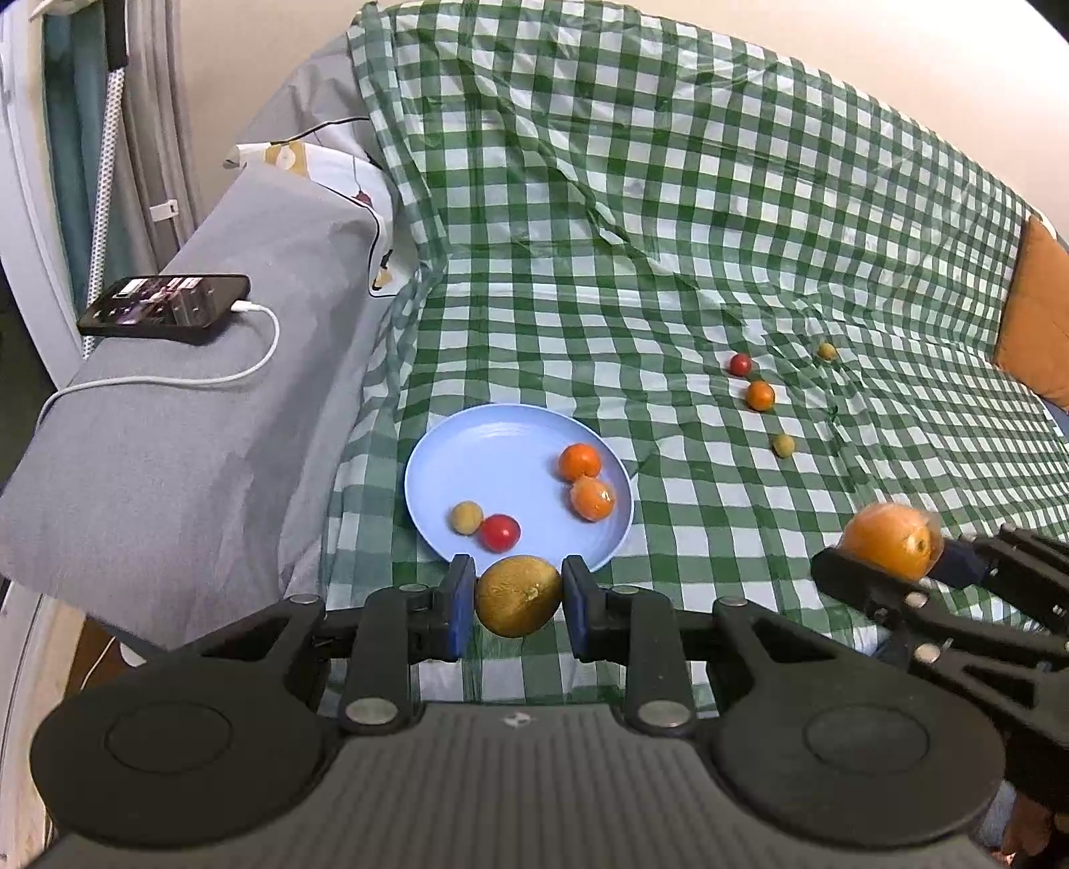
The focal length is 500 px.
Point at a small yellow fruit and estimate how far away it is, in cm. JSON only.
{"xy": [466, 517], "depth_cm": 39.5}
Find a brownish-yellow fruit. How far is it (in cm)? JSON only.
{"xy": [518, 595], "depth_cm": 12.6}
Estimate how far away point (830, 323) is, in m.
0.707
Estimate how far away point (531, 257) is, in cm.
69.8
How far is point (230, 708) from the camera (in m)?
0.053
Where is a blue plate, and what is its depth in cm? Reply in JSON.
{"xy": [495, 456], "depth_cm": 46.2}
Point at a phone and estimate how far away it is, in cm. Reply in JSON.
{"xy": [187, 309], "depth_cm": 30.1}
